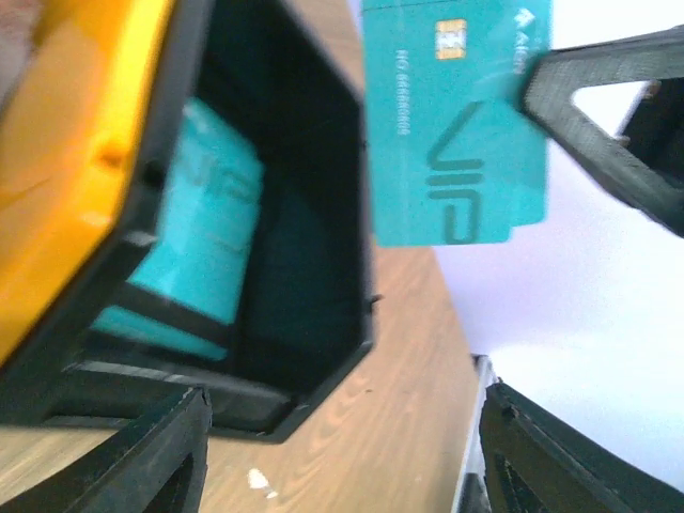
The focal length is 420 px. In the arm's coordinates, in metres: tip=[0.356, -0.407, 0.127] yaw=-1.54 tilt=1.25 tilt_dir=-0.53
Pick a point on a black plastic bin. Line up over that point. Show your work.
Black plastic bin: pixel (300, 331)
Spot straight below the gripper: (84, 438)
Offset right in the image ≈ 0.064 m
Offset up in the image ≈ 0.048 m
Image right, in the arm's axes = (cos(yaw), sin(yaw)) = (cos(-1.54), sin(-1.54)) = (0.031, -1.000)
Image up, in the arm's axes = (-sin(yaw), cos(yaw)) = (1.000, 0.031)
Move = offset right · image right + offset up · image up = 0.064 · (0.031, -1.000) + 0.048 · (1.000, 0.031) = (0.050, -0.063) m
Goal = tip + move = (0.356, -0.407) + (0.050, -0.063) = (0.406, -0.470) m
Length of the move = √(0.050² + (-0.063)²) = 0.080 m
Already lined up (within 0.02 m)? 0.080 ≥ 0.02, so no
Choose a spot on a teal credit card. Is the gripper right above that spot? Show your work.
Teal credit card: pixel (456, 157)
Spot straight below the gripper: (84, 438)
Offset right in the image ≈ 0.033 m
Offset up in the image ≈ 0.085 m
Image right, in the arm's axes = (cos(yaw), sin(yaw)) = (cos(-1.54), sin(-1.54)) = (0.031, -1.000)
Image up, in the arm's axes = (-sin(yaw), cos(yaw)) = (1.000, 0.031)
Move = offset right · image right + offset up · image up = 0.033 · (0.031, -1.000) + 0.085 · (1.000, 0.031) = (0.086, -0.030) m
Goal = tip + move = (0.356, -0.407) + (0.086, -0.030) = (0.442, -0.437) m
Length of the move = √(0.086² + (-0.030)²) = 0.091 m
Lined up (within 0.02 m)? 0.091 ≥ 0.02, so no
